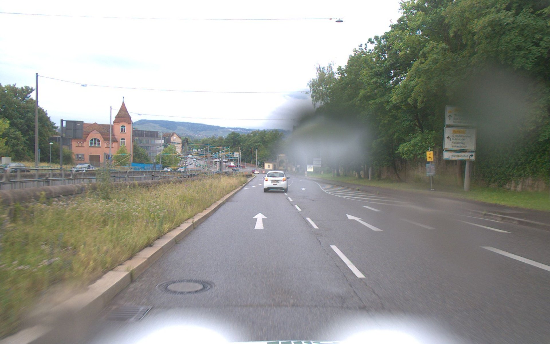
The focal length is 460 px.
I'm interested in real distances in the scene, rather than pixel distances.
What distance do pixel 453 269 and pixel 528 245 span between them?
11.7 feet

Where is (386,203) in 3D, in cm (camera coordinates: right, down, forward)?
(526, 158, 2267)

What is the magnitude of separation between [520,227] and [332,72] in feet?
187

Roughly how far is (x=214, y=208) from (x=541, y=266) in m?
11.4

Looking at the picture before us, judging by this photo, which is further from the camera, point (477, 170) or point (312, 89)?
point (312, 89)

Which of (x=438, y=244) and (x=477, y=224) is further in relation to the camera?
(x=477, y=224)

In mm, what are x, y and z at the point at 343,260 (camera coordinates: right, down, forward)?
(1091, 1485, 7878)

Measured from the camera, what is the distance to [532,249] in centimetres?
928

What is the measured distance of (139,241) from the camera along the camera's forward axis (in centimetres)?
771

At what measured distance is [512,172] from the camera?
2862 centimetres

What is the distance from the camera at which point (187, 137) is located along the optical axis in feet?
237

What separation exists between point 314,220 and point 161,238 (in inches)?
249

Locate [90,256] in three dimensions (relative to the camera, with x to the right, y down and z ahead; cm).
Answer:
(-262, 115, 642)

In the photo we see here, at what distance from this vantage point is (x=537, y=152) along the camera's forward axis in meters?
25.8

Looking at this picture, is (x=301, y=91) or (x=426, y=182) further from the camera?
(x=301, y=91)

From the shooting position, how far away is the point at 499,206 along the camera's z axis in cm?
1881

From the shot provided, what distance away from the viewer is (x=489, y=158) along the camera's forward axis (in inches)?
1241

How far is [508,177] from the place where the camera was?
29.1 meters

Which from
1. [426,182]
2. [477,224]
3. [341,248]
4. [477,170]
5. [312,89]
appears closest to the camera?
[341,248]

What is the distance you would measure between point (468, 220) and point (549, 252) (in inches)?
235

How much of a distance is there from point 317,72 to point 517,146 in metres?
45.2

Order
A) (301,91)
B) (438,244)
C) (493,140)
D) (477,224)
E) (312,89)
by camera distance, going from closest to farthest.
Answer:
(438,244)
(477,224)
(493,140)
(301,91)
(312,89)

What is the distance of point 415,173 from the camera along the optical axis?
46937mm
